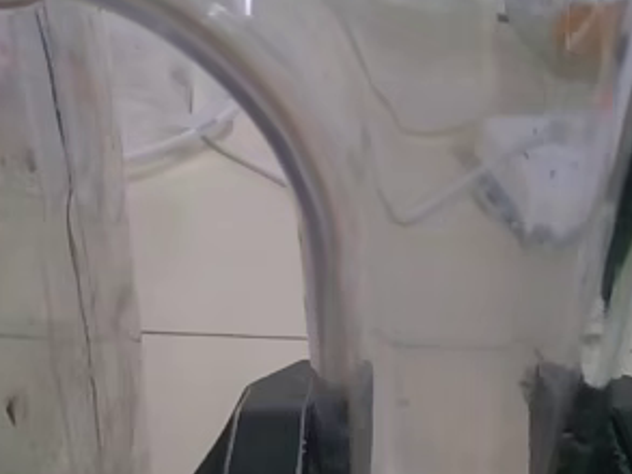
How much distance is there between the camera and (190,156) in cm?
43.1

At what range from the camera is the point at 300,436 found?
71 millimetres

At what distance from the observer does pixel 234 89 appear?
0.076 meters

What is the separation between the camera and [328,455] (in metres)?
0.074

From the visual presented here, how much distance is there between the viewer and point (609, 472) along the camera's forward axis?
70 millimetres

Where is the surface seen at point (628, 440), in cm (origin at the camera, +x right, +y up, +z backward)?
(2.6, -1.7, -7.1)

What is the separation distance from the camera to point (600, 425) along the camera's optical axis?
7.3 cm

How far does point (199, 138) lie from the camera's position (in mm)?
449

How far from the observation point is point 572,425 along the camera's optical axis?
72mm

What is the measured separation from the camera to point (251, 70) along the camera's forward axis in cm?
7.4
